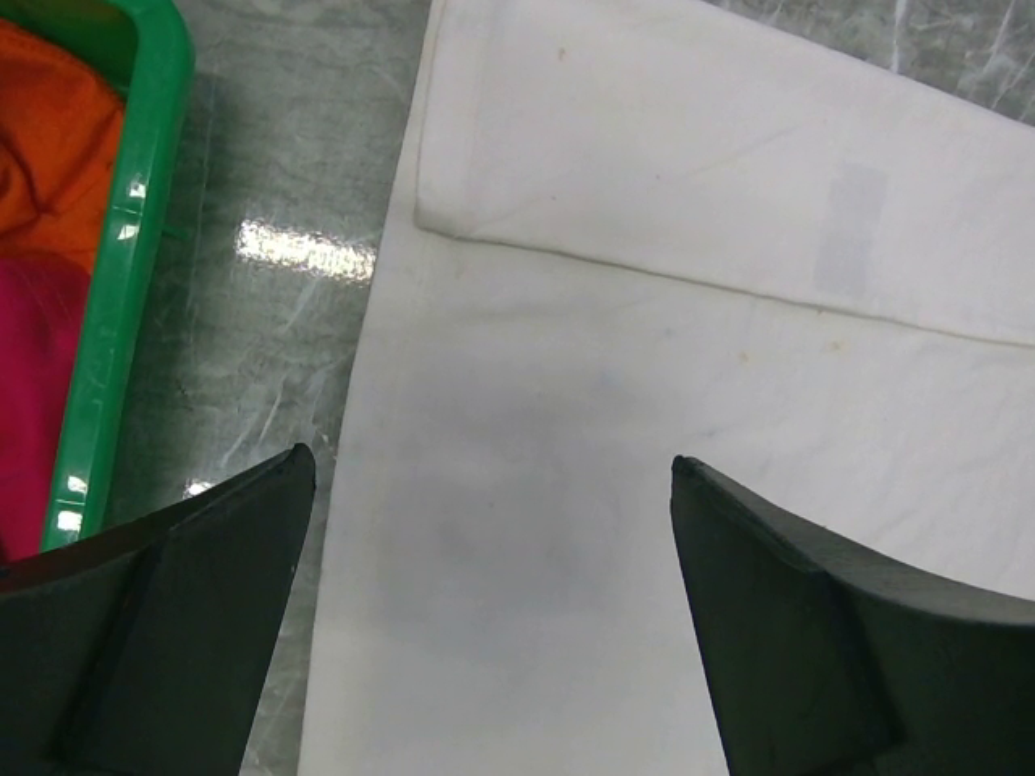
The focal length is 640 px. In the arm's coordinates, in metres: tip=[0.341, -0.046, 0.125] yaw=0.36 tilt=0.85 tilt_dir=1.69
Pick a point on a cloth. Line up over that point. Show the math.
Cloth: at (505, 631)
Going straight down, the gripper lands at: (429, 419)
Error right in the picture ≈ 0.033 m
Error up in the picture ≈ -0.093 m
Picture right, in the arm's axes = (cos(yaw), sin(yaw)) = (cos(0.36), sin(0.36)) = (0.936, 0.352)
Picture up, in the arm's axes = (-sin(yaw), cos(yaw)) = (-0.352, 0.936)
Move = error right × picture right + error up × picture up = 0.033 × (0.936, 0.352) + (-0.093) × (-0.352, 0.936) = (0.064, -0.075) m
Target = tip + move = (0.341, -0.046) + (0.064, -0.075) = (0.405, -0.121) m
Length of the move = √(0.064² + (-0.075)²) = 0.099 m
Lined up before the move (within 0.02 m)? 0.099 ≥ 0.02, so no
